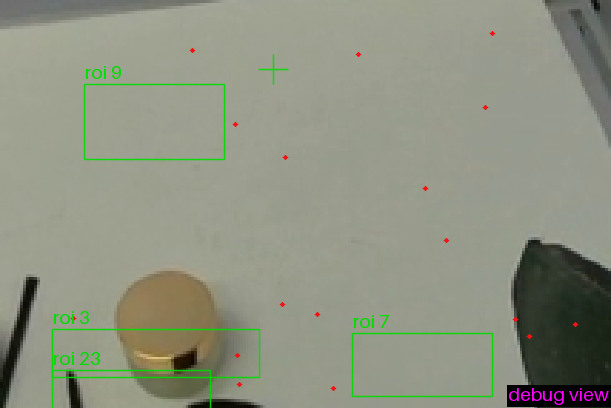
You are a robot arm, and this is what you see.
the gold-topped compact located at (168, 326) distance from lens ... 512 millimetres.
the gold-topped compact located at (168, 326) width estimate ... 53 millimetres.
